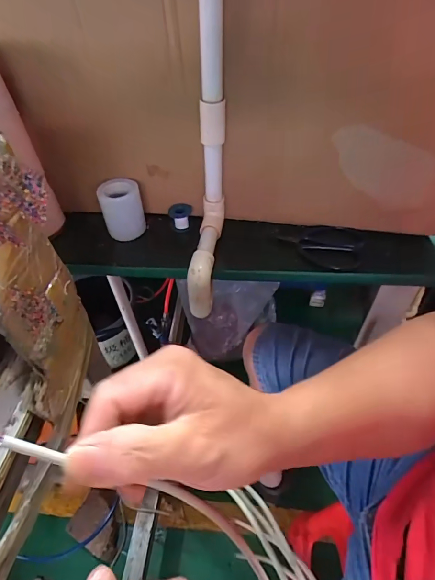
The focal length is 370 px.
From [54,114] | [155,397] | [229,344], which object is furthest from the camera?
[229,344]

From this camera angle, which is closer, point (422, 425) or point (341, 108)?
point (422, 425)

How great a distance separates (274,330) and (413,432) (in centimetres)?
33.8

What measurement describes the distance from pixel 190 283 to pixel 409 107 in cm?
26.7

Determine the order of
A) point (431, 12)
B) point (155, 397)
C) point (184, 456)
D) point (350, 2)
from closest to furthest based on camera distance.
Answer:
point (184, 456) < point (155, 397) < point (350, 2) < point (431, 12)

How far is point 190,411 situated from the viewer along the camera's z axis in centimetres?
18.6

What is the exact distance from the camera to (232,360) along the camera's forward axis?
44.53 inches

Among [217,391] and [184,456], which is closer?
[184,456]

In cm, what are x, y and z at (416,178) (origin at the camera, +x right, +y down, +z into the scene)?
(21.7, -12.1, 41.7)

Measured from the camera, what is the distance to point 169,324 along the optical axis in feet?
3.080

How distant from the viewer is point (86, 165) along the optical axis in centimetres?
46.8

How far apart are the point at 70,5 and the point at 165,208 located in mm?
224

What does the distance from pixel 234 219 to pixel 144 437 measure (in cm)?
37.5

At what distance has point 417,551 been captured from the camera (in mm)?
289

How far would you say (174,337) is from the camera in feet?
3.378

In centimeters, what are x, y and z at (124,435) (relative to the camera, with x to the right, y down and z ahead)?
(-4.3, 6.7, 16.5)

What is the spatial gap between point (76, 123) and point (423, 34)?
1.114 ft

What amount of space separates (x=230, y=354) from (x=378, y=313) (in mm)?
518

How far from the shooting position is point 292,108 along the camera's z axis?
1.131 ft

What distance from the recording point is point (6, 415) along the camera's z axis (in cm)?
28.8

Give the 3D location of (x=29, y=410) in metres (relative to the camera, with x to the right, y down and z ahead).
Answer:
(-0.155, 0.100, 0.297)

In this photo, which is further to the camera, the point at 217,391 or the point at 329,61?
the point at 329,61

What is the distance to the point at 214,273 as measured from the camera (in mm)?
443
